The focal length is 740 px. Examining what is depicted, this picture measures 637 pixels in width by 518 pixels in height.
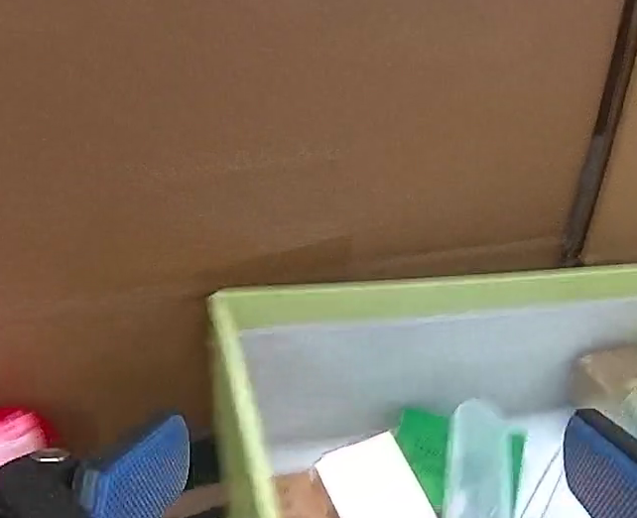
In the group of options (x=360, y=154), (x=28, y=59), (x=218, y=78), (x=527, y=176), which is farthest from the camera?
(x=527, y=176)

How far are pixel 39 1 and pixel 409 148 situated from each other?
0.15m

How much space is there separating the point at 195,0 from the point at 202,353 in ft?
0.48

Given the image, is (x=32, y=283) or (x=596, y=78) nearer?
(x=32, y=283)

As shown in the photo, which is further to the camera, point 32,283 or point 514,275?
point 514,275

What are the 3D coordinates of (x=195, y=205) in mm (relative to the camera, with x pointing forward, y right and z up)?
(274, -46, 20)

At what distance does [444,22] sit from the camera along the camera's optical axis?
27.1 cm

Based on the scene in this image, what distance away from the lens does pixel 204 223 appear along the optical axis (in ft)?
0.92

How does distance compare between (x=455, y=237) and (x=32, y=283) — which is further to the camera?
(x=455, y=237)

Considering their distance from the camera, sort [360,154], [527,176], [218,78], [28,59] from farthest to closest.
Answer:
[527,176]
[360,154]
[218,78]
[28,59]

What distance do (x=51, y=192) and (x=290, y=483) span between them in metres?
0.16

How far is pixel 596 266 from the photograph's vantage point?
0.37 metres

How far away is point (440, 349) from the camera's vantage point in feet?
1.07

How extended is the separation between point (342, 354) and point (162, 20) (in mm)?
156

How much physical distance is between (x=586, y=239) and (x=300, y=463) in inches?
7.06

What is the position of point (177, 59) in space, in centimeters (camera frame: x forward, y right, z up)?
(24.3, -4.9, 6.8)

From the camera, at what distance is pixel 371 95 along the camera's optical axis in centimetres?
27.7

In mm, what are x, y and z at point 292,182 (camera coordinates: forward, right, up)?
(284, -10, 30)

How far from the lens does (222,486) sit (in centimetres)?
32.3

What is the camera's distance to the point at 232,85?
0.837 feet

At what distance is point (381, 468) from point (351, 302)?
0.256 feet

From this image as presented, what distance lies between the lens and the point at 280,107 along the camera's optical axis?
10.49 inches

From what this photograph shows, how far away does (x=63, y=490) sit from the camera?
0.297ft
